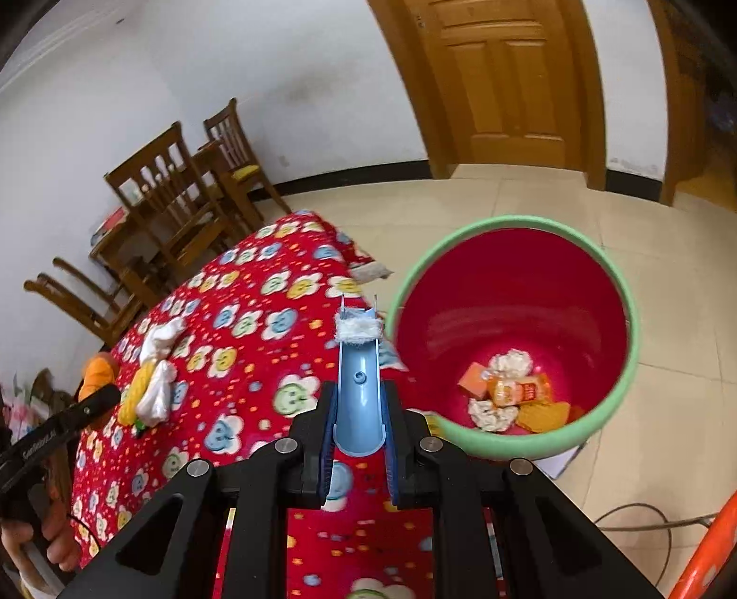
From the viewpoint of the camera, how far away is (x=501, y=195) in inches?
49.77

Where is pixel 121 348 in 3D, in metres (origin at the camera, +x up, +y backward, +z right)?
(-0.088, -0.406, -0.474)

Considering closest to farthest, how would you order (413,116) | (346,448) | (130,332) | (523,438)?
(346,448) → (523,438) → (130,332) → (413,116)

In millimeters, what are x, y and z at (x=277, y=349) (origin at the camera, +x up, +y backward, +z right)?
(-43, -240, -78)

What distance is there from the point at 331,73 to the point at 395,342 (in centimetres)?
166.8

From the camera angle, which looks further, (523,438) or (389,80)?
(389,80)

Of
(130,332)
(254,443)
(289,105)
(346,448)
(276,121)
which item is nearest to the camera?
(346,448)

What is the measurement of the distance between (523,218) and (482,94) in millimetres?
1440

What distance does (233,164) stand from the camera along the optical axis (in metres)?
1.646

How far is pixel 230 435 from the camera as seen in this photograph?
19.7cm

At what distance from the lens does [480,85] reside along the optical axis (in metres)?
1.153

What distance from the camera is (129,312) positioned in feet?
3.438

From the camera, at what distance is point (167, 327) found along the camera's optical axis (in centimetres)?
29.5

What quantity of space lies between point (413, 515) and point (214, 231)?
1411 millimetres

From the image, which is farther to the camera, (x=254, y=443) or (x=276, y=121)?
(x=276, y=121)

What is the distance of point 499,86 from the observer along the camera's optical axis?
3.631 feet

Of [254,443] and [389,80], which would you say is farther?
[389,80]

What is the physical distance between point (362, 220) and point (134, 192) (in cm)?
114.3

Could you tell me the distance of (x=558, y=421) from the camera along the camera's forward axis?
320mm

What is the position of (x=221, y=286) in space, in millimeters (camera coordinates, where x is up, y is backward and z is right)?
(19, -375, -206)

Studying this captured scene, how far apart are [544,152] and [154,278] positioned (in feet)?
7.098

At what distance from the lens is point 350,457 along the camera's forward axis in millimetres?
157

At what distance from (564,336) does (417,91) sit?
1.396 meters
